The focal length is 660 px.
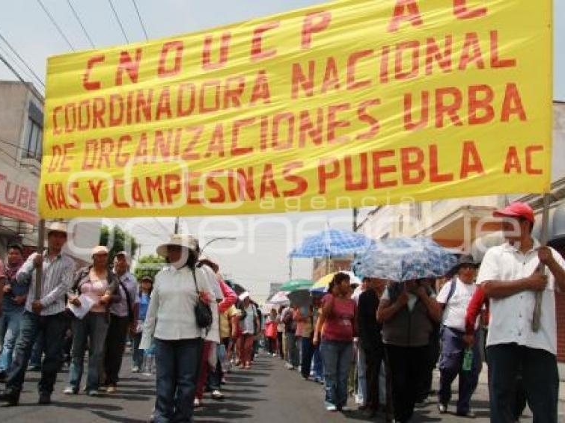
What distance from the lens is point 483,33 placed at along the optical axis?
16.2 ft

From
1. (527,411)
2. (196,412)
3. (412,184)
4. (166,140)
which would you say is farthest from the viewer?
(527,411)

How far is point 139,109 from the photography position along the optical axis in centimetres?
612

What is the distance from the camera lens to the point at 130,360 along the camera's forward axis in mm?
15556

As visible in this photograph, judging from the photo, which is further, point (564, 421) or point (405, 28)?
point (564, 421)

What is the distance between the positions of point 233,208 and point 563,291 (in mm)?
2614

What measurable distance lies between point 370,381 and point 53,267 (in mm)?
3960

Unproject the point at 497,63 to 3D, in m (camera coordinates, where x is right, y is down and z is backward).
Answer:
(1.58, -1.08, -4.84)

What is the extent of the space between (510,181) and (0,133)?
29590 millimetres

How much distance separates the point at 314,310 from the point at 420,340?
791 centimetres

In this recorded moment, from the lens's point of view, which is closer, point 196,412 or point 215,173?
point 215,173

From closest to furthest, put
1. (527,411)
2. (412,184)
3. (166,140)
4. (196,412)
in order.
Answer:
(412,184) → (166,140) → (196,412) → (527,411)

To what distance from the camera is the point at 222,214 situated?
5.54 m

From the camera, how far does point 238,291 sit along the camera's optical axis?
565 inches

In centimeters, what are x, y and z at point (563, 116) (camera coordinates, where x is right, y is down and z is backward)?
(987, -333, -2322)

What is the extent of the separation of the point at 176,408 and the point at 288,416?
2398 mm

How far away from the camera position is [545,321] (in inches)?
163

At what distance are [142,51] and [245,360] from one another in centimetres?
1186

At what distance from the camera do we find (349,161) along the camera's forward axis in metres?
5.14

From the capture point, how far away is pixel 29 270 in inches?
273

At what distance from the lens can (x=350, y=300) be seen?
8.76 meters

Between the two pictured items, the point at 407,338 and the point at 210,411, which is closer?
the point at 407,338

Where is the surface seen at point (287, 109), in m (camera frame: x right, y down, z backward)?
(0.04, -0.85, -5.50)
